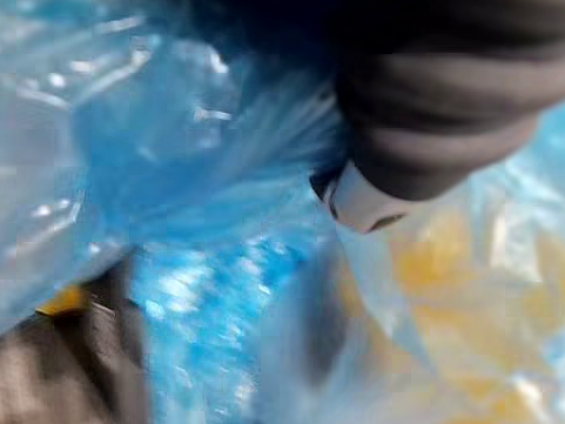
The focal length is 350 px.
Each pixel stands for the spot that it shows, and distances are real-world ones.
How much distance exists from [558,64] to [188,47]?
0.237 feet

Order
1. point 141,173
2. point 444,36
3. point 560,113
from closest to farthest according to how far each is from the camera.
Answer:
point 444,36
point 141,173
point 560,113

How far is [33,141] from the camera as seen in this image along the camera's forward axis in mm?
71

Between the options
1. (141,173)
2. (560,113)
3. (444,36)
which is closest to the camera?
(444,36)

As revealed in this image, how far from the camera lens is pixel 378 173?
0.090m

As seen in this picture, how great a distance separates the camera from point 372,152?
8.4 centimetres

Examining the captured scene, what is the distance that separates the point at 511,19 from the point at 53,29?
79 millimetres

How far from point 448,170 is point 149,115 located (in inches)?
3.00

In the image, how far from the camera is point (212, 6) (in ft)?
0.221

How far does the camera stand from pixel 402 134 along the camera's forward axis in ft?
0.260

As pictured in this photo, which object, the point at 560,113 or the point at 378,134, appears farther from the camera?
the point at 560,113

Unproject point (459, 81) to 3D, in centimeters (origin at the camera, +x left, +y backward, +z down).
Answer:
(-3.5, -6.8, -2.6)

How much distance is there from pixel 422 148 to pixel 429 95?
0.045 feet

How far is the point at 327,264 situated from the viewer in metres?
0.177

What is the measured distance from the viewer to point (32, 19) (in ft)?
0.208

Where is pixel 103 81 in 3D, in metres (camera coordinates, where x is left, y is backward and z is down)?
(0.034, -0.068, -0.025)

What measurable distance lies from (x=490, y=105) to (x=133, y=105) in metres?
0.079

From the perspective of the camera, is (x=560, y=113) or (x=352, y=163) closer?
(x=352, y=163)

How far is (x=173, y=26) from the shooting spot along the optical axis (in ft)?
0.218

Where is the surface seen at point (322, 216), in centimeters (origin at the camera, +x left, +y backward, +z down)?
(-1.9, -16.5, 0.2)

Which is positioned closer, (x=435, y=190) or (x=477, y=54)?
(x=477, y=54)

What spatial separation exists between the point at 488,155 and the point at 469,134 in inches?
0.54

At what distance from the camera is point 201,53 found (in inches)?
2.79
